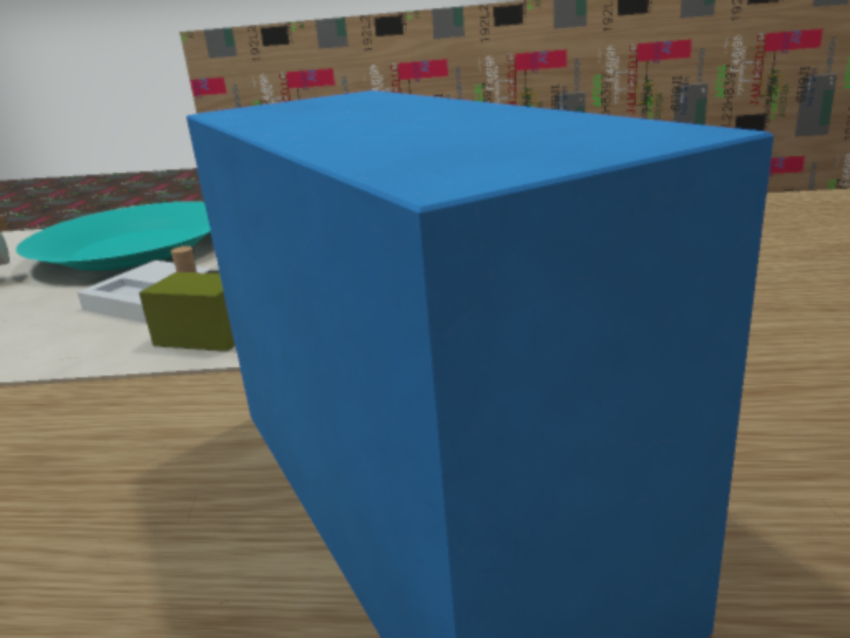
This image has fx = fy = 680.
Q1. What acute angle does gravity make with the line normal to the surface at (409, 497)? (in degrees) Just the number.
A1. 90

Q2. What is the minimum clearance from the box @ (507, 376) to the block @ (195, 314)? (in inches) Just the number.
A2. 3.3

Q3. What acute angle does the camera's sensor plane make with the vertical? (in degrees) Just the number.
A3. 24

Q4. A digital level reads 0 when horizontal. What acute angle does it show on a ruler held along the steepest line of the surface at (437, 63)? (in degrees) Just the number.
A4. 90

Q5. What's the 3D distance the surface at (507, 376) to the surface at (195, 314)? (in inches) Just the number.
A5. 12.9

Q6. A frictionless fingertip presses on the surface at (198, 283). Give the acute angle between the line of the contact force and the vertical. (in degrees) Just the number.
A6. 0

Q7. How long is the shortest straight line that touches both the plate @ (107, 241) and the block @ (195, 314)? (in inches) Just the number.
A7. 5.1

